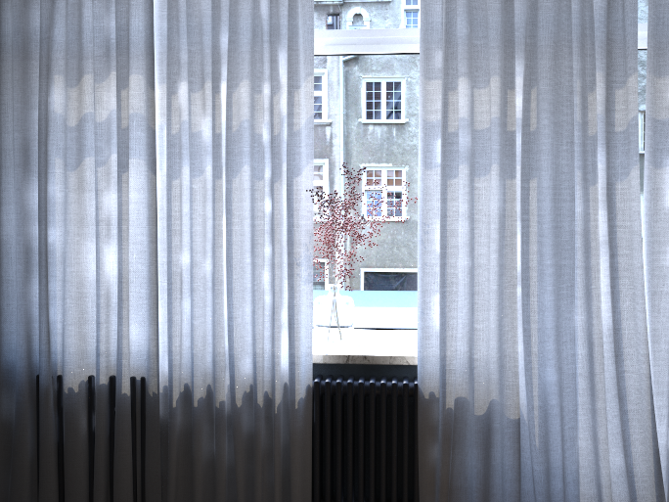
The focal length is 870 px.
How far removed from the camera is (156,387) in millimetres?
3628

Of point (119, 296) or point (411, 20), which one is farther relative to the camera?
point (411, 20)

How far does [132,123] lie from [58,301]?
32.7 inches

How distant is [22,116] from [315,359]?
1.61 meters

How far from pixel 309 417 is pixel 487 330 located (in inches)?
32.3

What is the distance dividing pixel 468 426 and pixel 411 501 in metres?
0.48

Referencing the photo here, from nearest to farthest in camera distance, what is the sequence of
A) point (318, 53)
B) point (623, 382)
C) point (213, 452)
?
point (623, 382) → point (213, 452) → point (318, 53)

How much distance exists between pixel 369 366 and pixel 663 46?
176cm

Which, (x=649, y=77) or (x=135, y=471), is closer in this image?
(x=649, y=77)

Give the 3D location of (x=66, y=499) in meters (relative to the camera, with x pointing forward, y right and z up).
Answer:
(3.71, -1.15, -1.06)

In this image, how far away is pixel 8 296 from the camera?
12.2ft

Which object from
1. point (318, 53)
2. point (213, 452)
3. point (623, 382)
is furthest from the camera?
point (318, 53)

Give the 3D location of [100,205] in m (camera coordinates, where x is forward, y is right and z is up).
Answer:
(3.64, -0.99, 0.19)

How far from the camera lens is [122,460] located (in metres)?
3.65

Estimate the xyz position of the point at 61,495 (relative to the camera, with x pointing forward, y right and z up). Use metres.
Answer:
(3.74, -1.18, -1.06)

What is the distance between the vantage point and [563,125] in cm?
341

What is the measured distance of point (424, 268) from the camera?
3523 millimetres

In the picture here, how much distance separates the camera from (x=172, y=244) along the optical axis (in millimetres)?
3569

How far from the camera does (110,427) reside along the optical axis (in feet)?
12.1

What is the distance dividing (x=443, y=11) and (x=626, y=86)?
774 millimetres

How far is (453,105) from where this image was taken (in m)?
3.45

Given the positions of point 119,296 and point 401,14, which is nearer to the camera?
point 119,296

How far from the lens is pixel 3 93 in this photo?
12.1ft
